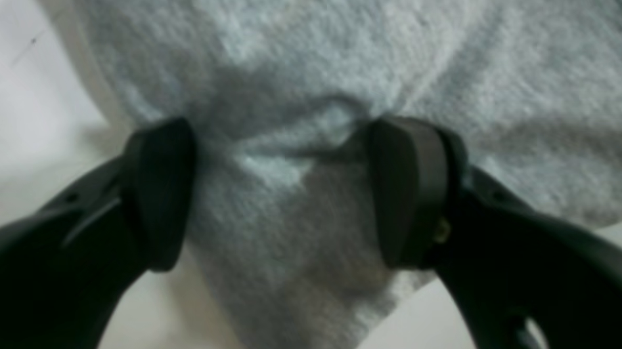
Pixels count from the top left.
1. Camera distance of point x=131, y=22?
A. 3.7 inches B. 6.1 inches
A. 3.7 inches
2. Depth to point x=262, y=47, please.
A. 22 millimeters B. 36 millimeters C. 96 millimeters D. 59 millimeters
C. 96 millimeters
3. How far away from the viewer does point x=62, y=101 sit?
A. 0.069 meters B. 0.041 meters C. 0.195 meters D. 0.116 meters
D. 0.116 meters
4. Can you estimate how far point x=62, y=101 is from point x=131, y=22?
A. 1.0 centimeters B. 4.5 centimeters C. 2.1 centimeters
B. 4.5 centimeters
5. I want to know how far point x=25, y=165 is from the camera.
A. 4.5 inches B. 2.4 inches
A. 4.5 inches
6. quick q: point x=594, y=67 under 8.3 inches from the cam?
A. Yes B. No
A. Yes
